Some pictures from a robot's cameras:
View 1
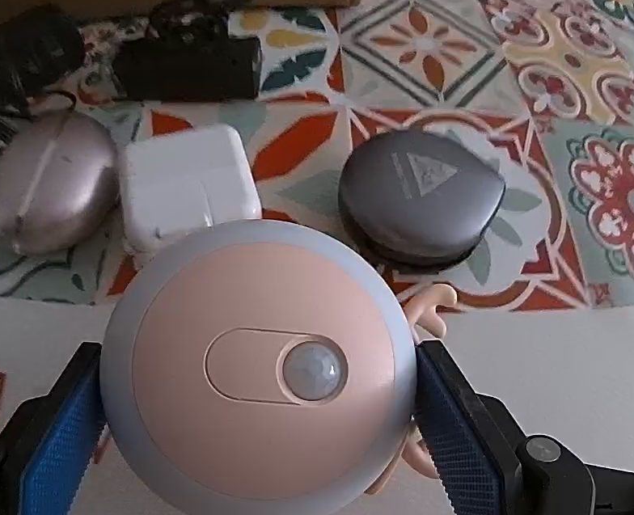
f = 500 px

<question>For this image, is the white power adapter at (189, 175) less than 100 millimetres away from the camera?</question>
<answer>No.</answer>
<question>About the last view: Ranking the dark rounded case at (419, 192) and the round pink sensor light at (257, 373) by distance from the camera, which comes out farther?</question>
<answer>The dark rounded case.</answer>
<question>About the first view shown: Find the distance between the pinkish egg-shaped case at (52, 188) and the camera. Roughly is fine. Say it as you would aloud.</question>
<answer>One hundred fifty-seven millimetres.</answer>
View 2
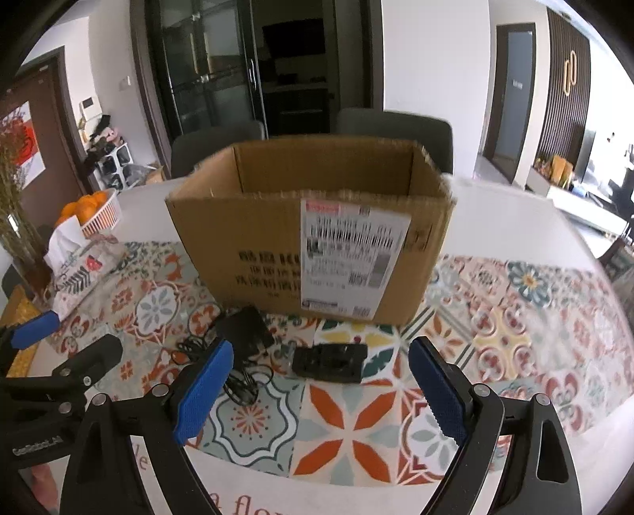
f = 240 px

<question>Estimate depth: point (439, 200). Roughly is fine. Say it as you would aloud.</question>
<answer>One hundred forty-four millimetres.</answer>
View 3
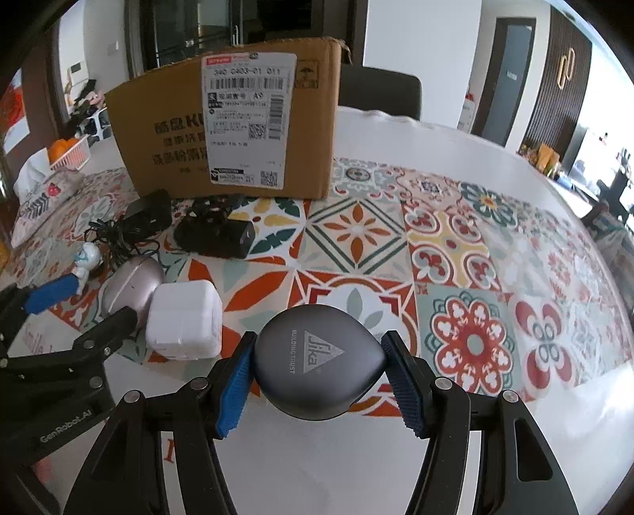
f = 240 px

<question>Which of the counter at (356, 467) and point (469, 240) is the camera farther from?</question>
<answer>Point (469, 240).</answer>
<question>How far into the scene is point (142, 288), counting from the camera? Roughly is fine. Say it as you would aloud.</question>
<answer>One hundred thirty-six millimetres.</answer>
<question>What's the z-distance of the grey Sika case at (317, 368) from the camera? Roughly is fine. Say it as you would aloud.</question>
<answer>Ninety millimetres.</answer>
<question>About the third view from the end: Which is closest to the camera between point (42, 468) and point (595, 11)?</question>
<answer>Point (42, 468).</answer>
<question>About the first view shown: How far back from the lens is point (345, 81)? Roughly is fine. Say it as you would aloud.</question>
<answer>Two hundred twenty-five millimetres.</answer>
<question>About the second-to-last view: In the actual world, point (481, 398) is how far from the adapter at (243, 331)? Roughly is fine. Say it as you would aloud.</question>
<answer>Two hundred sixteen millimetres.</answer>
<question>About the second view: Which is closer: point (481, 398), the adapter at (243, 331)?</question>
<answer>Point (481, 398).</answer>
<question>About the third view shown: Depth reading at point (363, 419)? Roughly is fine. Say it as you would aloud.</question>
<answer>One hundred twenty millimetres.</answer>
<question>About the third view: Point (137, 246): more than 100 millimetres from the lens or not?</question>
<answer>Yes.</answer>
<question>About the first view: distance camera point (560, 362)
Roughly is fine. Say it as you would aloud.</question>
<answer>One hundred sixty-two millimetres.</answer>
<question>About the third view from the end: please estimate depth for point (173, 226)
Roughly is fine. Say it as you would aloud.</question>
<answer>One hundred forty-eight millimetres.</answer>
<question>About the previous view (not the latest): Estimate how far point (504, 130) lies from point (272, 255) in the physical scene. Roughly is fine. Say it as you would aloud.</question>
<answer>Three thousand eight hundred seventy-five millimetres.</answer>
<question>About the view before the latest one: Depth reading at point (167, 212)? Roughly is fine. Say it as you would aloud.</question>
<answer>Four hundred eighty-one millimetres.</answer>
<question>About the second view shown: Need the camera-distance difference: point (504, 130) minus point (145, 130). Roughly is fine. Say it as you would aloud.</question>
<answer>One thousand nineteen millimetres.</answer>
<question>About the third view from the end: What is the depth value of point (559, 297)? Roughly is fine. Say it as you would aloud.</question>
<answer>One hundred seventy-four millimetres.</answer>
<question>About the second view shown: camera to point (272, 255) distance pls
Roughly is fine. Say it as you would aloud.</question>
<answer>Two hundred four millimetres.</answer>
